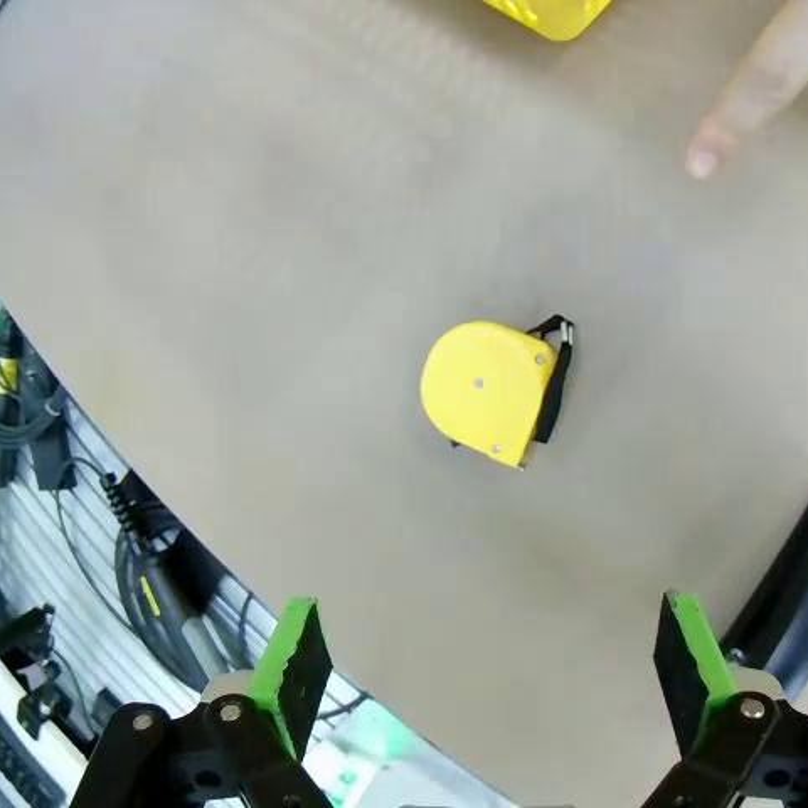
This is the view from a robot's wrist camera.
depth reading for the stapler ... 10 in
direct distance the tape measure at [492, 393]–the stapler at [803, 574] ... 7 in
